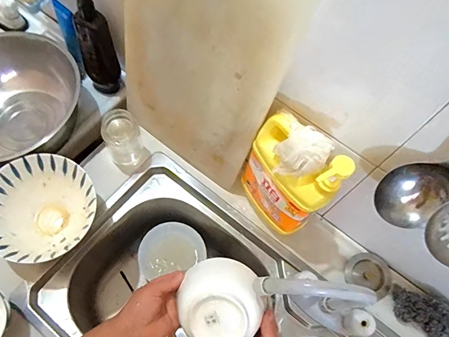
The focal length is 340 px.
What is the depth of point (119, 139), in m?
0.635
